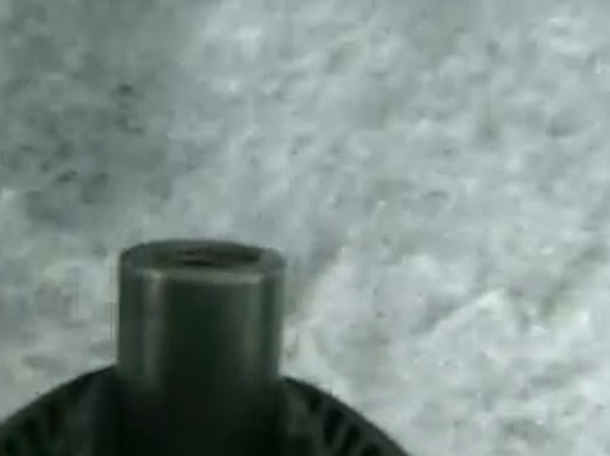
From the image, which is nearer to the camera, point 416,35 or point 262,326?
point 262,326

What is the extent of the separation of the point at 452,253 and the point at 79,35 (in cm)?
6.2

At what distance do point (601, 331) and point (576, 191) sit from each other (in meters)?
0.022

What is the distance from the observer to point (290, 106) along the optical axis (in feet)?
0.482

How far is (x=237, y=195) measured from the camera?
151mm

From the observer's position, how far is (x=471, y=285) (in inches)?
6.10

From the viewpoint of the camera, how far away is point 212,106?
147 millimetres

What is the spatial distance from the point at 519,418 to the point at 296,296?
1.55 inches

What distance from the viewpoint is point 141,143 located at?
14.9cm

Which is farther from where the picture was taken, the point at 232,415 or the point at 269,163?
the point at 269,163

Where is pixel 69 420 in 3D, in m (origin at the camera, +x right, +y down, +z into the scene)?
(-0.025, 0.021, 0.110)

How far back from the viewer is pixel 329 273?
0.155 meters

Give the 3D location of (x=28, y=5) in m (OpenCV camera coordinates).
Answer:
(-0.039, -0.031, 0.143)

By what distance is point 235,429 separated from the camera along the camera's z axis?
0.110 metres

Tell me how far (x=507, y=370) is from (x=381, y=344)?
0.064 feet

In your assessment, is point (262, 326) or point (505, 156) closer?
point (262, 326)

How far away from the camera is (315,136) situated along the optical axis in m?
0.148

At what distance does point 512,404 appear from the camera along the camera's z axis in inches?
6.33

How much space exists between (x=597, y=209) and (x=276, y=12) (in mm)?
54

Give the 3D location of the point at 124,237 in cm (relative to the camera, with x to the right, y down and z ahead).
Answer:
(-2.7, 0.1, 15.3)

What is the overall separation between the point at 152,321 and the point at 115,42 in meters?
0.053
